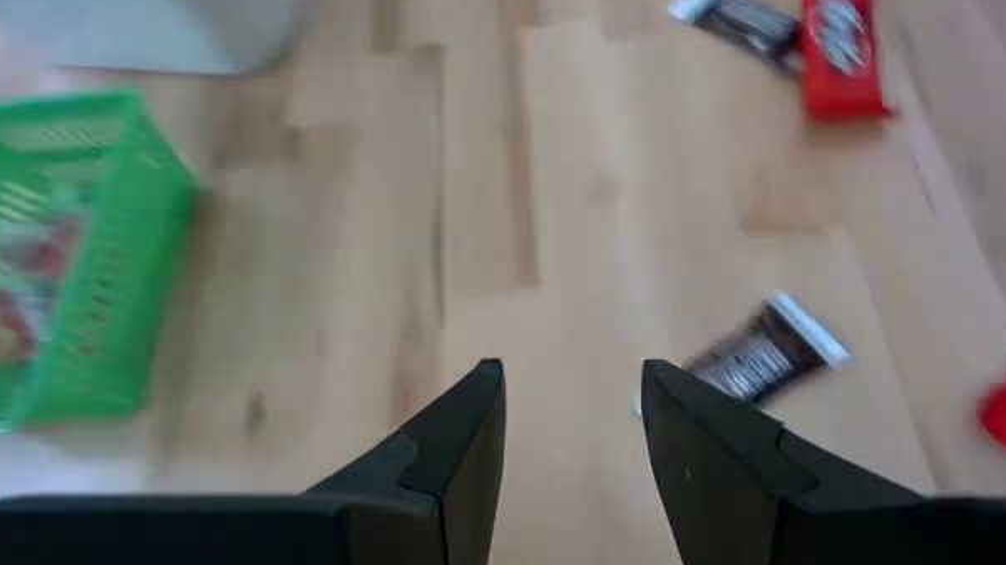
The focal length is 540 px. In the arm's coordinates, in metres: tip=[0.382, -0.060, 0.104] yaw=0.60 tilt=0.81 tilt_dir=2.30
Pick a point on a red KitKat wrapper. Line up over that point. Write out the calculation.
Red KitKat wrapper: pixel (842, 96)
Spot straight below the gripper: (592, 460)
Offset right in the image ≈ 0.118 m
Offset up in the image ≈ 0.147 m
Image right, in the arm's axes = (cos(yaw), sin(yaw)) = (cos(0.60), sin(0.60)) = (0.825, 0.565)
Image up, in the arm's axes = (-sin(yaw), cos(yaw)) = (-0.565, 0.825)
Move = offset right · image right + offset up · image up = 0.118 · (0.825, 0.565) + 0.147 · (-0.565, 0.825) = (0.014, 0.188) m
Target = tip + move = (0.382, -0.060) + (0.014, 0.188) = (0.396, 0.128) m
Length of the move = √(0.014² + 0.188²) = 0.189 m
Lined up before moving (within 0.02 m)? 0.189 ≥ 0.02, so no
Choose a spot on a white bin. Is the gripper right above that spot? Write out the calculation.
White bin: pixel (158, 25)
Spot straight below the gripper: (592, 460)
Offset right in the image ≈ -0.210 m
Offset up in the image ≈ 0.214 m
Image right, in the arm's axes = (cos(yaw), sin(yaw)) = (cos(0.60), sin(0.60)) = (0.825, 0.565)
Image up, in the arm's axes = (-sin(yaw), cos(yaw)) = (-0.565, 0.825)
Move = offset right · image right + offset up · image up = -0.210 · (0.825, 0.565) + 0.214 · (-0.565, 0.825) = (-0.294, 0.058) m
Target = tip + move = (0.382, -0.060) + (-0.294, 0.058) = (0.088, -0.002) m
Length of the move = √((-0.294)² + 0.058²) = 0.300 m
Lined up (within 0.02 m)? 0.300 ≥ 0.02, so no
